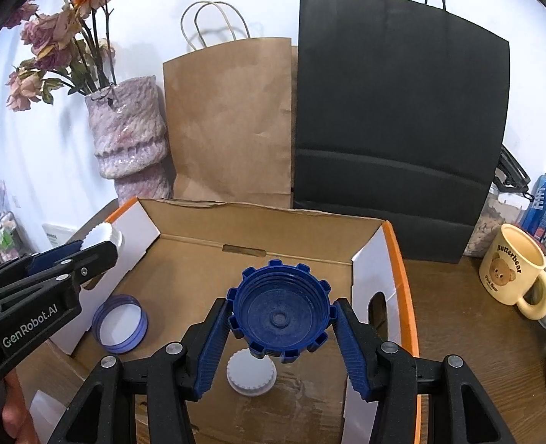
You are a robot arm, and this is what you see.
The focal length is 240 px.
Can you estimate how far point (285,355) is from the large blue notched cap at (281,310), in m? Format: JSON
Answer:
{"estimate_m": 0.027}
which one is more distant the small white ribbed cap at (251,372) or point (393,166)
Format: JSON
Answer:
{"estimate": "point (393,166)"}
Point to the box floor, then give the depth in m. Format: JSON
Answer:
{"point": [286, 413], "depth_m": 0.135}
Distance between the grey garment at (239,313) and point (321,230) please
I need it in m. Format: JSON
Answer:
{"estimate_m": null}
